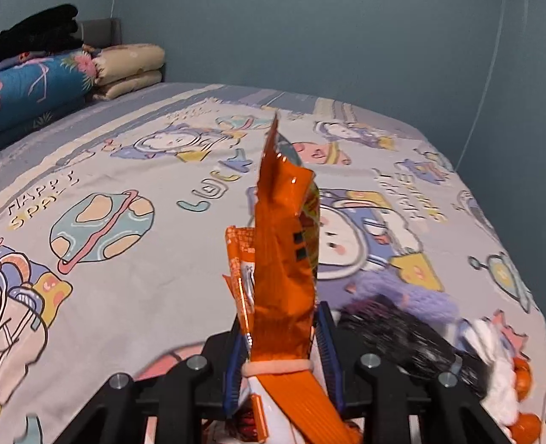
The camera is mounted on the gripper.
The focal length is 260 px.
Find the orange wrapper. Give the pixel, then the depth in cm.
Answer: x=281, y=257, 7.4 cm
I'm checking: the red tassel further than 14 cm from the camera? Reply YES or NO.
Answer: Not in view
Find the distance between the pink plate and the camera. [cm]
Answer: Not in the image
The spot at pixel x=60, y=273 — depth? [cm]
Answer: 24.0 cm
